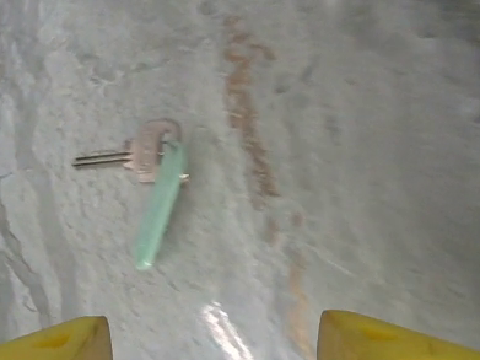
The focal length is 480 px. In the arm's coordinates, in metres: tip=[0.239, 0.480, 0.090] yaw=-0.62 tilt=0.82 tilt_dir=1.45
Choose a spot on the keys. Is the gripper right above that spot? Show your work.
Keys: at (147, 148)
Where the gripper would land: (313, 314)
Offset right in the picture ≈ -0.061 m
Offset up in the picture ≈ 0.062 m
Picture right, in the arm's axes = (cos(yaw), sin(yaw)) = (cos(-0.62), sin(-0.62)) = (0.814, -0.581)
Picture up, in the arm's axes = (-sin(yaw), cos(yaw)) = (0.581, 0.814)
Move = offset right × picture right + offset up × picture up = -0.061 × (0.814, -0.581) + 0.062 × (0.581, 0.814) = (-0.014, 0.086) m
Target = tip + move = (0.239, 0.480) + (-0.014, 0.086) = (0.225, 0.566) m
Distance to move = √((-0.014)² + 0.086²) = 0.087 m
Lined up (within 0.02 m)? 0.087 ≥ 0.02, so no
